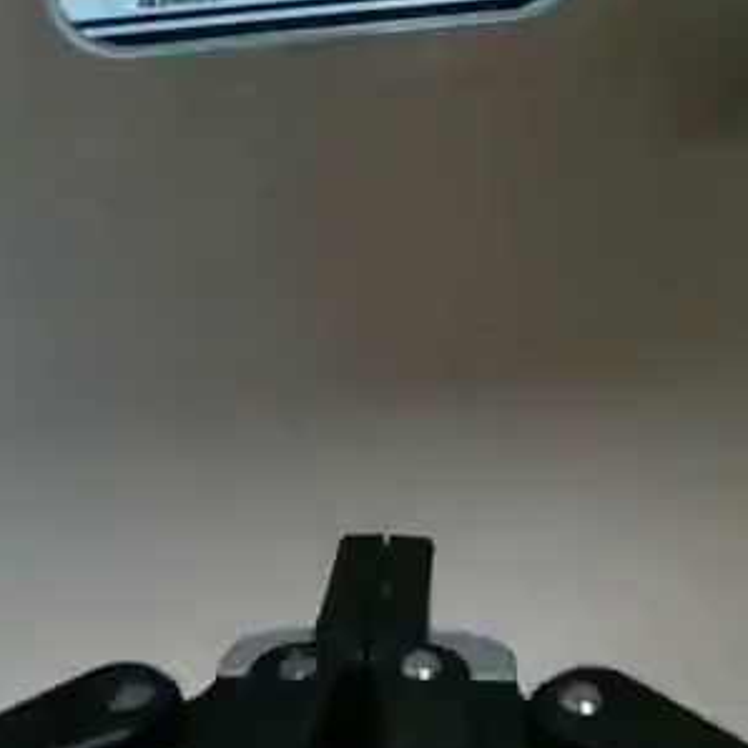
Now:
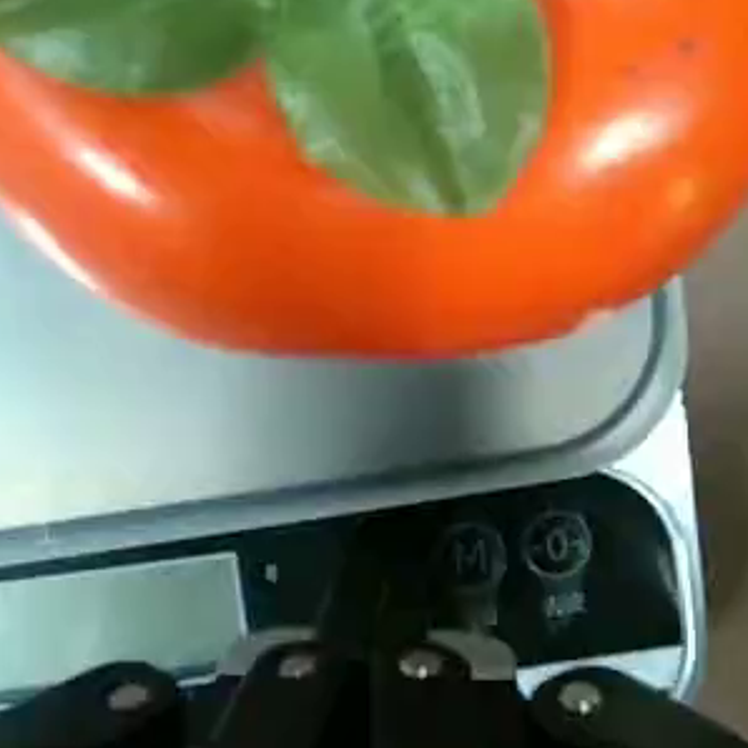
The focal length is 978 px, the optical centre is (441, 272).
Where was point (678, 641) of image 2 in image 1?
out of view
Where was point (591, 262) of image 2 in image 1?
out of view
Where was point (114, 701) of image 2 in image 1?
on the gripper
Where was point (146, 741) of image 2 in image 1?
on the gripper
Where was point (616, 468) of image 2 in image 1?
out of view
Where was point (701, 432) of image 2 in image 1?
out of view
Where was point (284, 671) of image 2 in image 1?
on the gripper
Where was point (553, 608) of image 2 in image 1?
out of view
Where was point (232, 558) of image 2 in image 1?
out of view
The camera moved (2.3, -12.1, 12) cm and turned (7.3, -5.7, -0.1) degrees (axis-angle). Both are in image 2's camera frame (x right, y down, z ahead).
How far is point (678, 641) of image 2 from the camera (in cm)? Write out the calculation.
In image 1: out of view, so can't triangulate
Estimated depth ≈ 16.5 cm
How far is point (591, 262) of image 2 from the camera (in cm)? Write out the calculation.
In image 1: out of view, so can't triangulate
Estimated depth ≈ 8.4 cm
